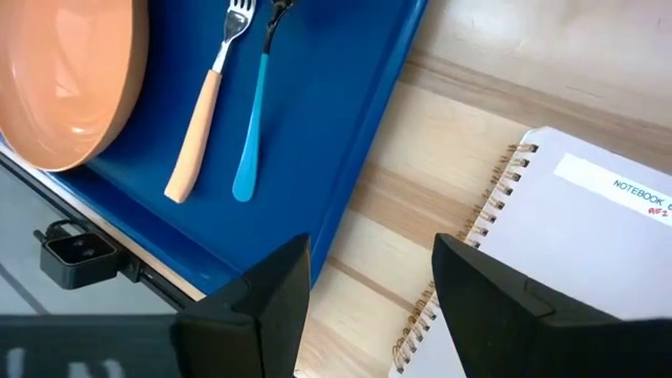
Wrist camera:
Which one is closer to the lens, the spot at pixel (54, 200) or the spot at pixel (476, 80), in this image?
The spot at pixel (476, 80)
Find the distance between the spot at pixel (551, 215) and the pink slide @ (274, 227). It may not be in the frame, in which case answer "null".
null
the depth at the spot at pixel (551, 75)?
193 millimeters
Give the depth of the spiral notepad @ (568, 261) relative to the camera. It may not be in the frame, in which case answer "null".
188 millimeters
